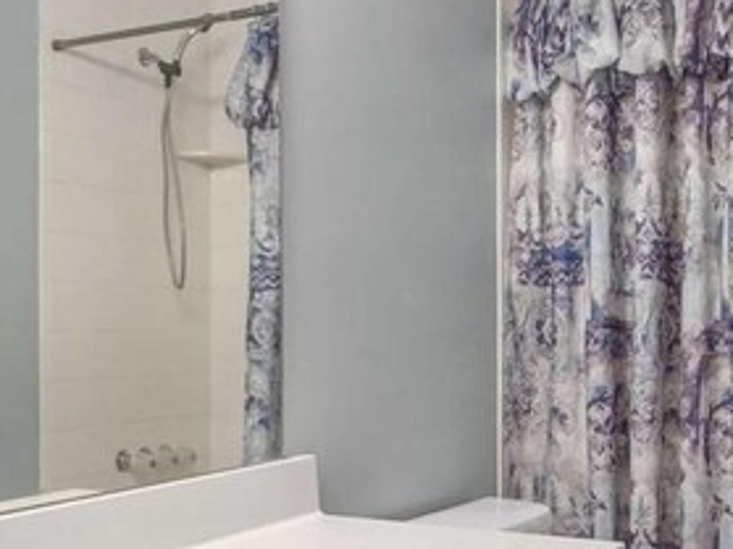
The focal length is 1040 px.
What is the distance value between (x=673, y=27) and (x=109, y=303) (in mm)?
1371

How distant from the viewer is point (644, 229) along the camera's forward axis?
2.20m

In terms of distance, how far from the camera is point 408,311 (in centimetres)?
201

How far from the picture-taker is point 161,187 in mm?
1510

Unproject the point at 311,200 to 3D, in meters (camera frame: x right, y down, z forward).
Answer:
(-0.09, -0.12, 1.76)

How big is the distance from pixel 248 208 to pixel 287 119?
180 millimetres

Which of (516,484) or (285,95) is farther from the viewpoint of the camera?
(516,484)

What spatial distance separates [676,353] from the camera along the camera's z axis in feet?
7.27

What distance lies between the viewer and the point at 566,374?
7.47 feet

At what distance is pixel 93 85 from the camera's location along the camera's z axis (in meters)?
1.40

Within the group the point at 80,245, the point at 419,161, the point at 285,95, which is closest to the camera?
the point at 80,245

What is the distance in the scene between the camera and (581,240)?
229 cm

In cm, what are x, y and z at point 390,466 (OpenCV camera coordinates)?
(5, 36, 193)

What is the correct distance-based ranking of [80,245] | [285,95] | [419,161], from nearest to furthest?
[80,245] → [285,95] → [419,161]

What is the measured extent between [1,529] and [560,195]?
4.86 feet

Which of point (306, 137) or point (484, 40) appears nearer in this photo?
point (306, 137)

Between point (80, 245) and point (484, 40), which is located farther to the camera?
point (484, 40)

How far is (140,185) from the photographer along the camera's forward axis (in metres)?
1.48

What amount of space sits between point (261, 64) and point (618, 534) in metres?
1.26

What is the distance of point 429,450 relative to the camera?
2.07 metres

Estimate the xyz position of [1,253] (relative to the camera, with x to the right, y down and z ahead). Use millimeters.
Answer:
(-431, -22, 1257)

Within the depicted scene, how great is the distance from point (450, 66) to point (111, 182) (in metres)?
1.00

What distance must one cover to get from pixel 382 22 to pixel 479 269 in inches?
24.1
